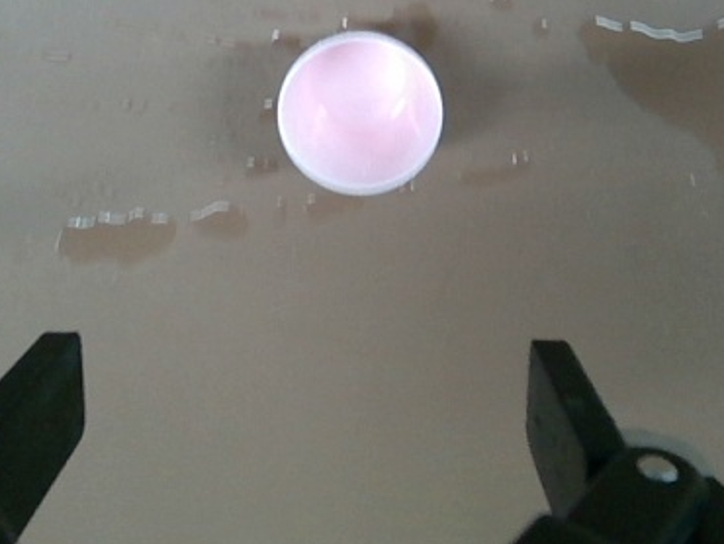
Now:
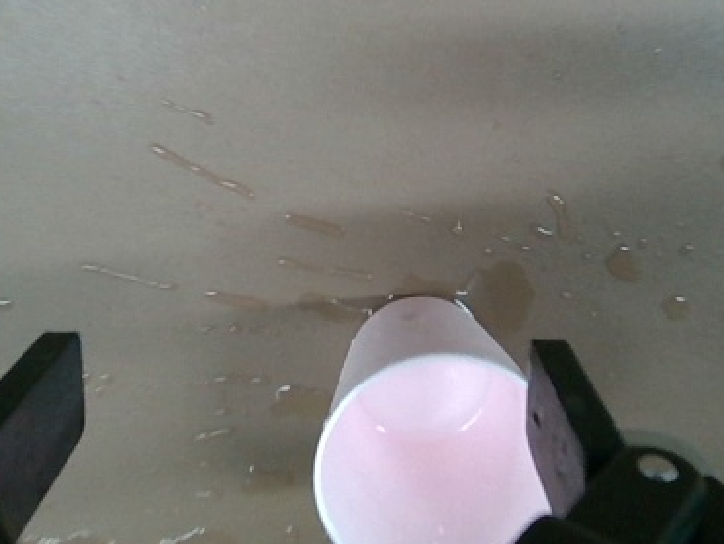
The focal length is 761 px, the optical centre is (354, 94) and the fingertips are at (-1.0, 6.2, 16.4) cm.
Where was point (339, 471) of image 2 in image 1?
[295, 122]
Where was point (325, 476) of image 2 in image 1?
[284, 122]
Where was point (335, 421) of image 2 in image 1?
[289, 83]
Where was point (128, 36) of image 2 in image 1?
out of view
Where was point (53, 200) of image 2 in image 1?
out of view
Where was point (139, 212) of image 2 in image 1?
out of view
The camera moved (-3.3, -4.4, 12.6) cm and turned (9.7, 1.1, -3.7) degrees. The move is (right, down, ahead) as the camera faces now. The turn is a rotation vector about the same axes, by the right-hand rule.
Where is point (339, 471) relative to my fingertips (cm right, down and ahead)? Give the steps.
Same point in image 1: (295, 122)
Lens distortion: small
Corrected for the turn = (295, 122) rotated by (-9.7, -1.1, 3.7) degrees = (273, 249)
Disparity in y = 249 - 471 = -222 px
Pixels from centre = 249 - 94 = 155 px
Depth = (focal length * move down - pixels from centre * move ahead) / disparity = (761 * (-4.4) - 155 * 12.6) / (-222) = (-3348.4 - 1953) / (-222) = -5301.4 / (-222) = 23.9 cm
Right of the camera = (x - centre x) * depth / focal length = (339 - 354) * 23.9 / 761 = -0.5 cm
Down from the camera = (y - centre y) * depth / focal length = (471 - 94) * 23.9 / 761 = 11.8 cm
Offset = (right, down, depth) - fingertips = (-0.5, 11.8, 23.9) - (-1.0, 6.2, 16.4) = (0.5, 5.6, 7.5) cm
Between the fingers? no
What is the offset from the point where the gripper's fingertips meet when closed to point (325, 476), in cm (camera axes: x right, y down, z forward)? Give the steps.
Same point in image 1: (284, 122)
Lens distortion: small
Corrected for the turn = (284, 122) rotated by (-9.7, -1.1, 3.7) degrees = (262, 248)
Disparity in y = 248 - 476 = -228 px
Pixels from centre = 248 - 94 = 154 px
Depth = (focal length * move down - pixels from centre * move ahead) / disparity = (761 * (-4.4) - 154 * 12.6) / (-228) = (-3348.4 - 1940.4) / (-228) = -5288.8 / (-228) = 23.2 cm
Right of the camera = (x - centre x) * depth / focal length = (325 - 354) * 23.2 / 761 = -0.9 cm
Down from the camera = (y - centre y) * depth / focal length = (476 - 94) * 23.2 / 761 = 11.6 cm
Offset = (right, down, depth) - fingertips = (-0.9, 11.6, 23.2) - (-1.0, 6.2, 16.4) = (0.1, 5.4, 6.8) cm
Between the fingers? no
